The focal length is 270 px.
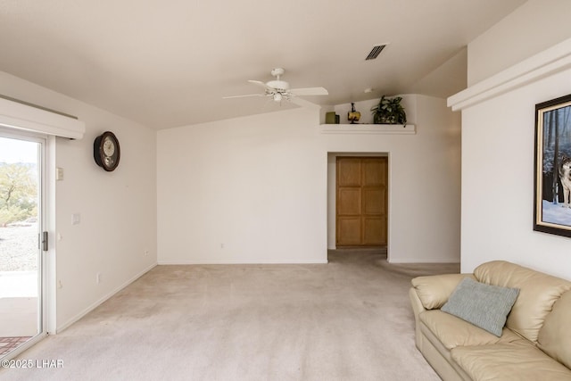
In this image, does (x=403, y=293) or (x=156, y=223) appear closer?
(x=403, y=293)

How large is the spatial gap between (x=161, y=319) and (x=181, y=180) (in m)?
2.79

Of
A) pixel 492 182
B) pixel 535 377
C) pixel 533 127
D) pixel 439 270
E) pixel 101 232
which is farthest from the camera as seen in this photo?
pixel 439 270

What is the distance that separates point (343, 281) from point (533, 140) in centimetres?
289

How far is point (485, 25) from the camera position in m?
2.73

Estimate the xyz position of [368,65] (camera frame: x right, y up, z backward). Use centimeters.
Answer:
(109, 164, -359)

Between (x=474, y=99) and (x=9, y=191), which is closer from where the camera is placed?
(x=9, y=191)

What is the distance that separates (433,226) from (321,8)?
14.8 ft

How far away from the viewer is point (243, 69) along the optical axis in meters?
3.03

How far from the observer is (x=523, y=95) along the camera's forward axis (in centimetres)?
238

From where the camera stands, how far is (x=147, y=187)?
4.79 meters

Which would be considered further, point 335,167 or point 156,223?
point 335,167

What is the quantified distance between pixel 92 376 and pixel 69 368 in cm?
27

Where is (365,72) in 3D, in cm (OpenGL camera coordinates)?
(112, 166, -385)

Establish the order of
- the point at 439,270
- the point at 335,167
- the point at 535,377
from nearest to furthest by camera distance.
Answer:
the point at 535,377, the point at 439,270, the point at 335,167

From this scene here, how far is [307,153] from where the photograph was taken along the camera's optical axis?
5.23 metres

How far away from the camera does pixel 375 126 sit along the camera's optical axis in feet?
16.9

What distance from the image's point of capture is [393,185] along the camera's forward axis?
521 centimetres

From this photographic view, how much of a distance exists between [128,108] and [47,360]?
9.39 feet

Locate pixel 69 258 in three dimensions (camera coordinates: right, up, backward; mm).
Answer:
(-2297, -720, -2902)

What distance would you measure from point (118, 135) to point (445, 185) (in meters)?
5.64

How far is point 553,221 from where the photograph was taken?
2.08 m

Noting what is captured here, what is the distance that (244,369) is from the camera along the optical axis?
7.07 feet
